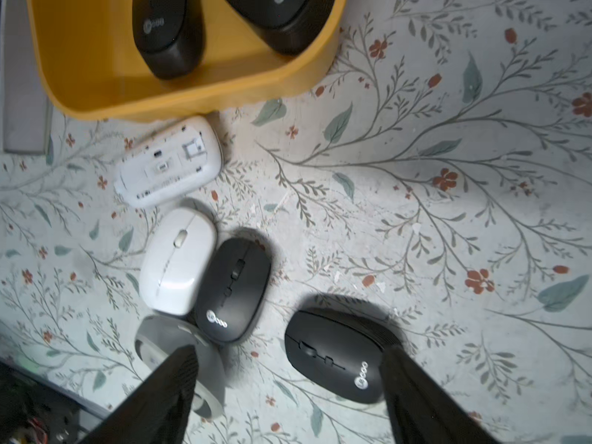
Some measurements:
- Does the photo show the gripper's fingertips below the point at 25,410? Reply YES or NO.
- NO.
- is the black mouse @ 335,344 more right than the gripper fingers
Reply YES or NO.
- YES.
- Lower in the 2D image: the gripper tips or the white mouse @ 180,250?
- The gripper tips.
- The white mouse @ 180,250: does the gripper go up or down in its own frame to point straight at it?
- Down.
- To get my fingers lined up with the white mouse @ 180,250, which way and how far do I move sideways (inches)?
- Left by 4.1 inches.
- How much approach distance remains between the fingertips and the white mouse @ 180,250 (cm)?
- About 12.8 centimetres.
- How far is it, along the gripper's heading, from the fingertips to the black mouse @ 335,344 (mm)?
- About 72 millimetres.
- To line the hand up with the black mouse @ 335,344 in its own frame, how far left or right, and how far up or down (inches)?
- Right by 1.3 inches and down by 3.3 inches.
